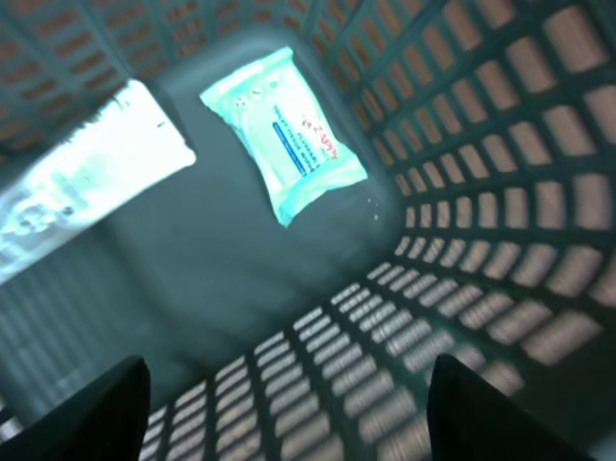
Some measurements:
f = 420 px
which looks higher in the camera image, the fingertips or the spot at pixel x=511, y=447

The fingertips.

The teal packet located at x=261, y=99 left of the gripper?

Yes.

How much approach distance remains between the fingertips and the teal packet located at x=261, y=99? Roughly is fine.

~29 centimeters.

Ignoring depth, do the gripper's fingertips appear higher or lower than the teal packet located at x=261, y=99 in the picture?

Lower.

